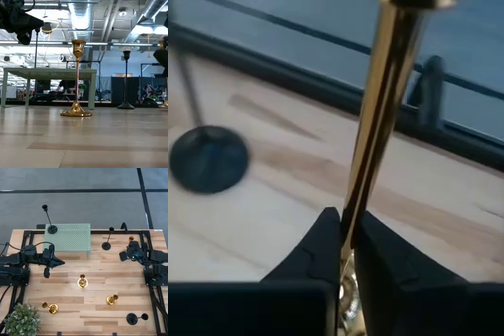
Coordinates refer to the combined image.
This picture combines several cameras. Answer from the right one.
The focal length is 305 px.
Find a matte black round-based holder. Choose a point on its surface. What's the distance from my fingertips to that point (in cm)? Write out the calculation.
Where the fingertips would meet: at (346, 221), depth ~ 10.9 cm
Matte black round-based holder: at (208, 160), depth ~ 24.9 cm
Forward = object depth - fingertip depth = 24.9 - 10.9 = 14.0 cm
Right of the fingertips ~ -10.0 cm
Down from the fingertips ~ -2.6 cm
Straight-line distance = sqrt(forward**2 + right**2 + down**2) = sqrt(14.0**2 + (-10.0)**2 + (-2.6)**2) = 17.4 cm
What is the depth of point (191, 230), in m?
0.226
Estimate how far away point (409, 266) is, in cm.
6.5
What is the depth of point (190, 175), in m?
0.243
